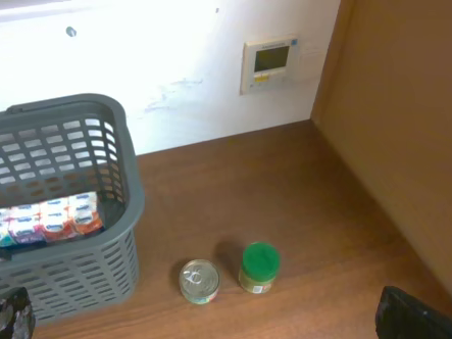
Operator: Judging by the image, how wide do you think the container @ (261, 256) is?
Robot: 0.062 m
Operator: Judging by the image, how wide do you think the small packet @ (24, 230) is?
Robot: 0.053 m
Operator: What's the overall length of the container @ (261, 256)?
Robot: 0.096 m
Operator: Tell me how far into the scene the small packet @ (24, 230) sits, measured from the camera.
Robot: 0.599 m
